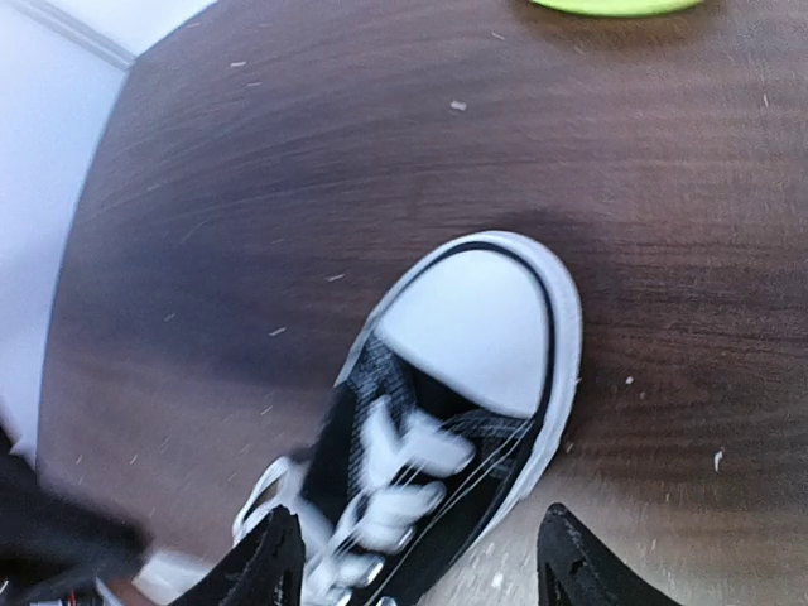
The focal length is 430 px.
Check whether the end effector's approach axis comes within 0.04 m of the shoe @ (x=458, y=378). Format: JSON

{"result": true}

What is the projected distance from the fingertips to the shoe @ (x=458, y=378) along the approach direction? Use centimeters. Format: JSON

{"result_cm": 5.2}

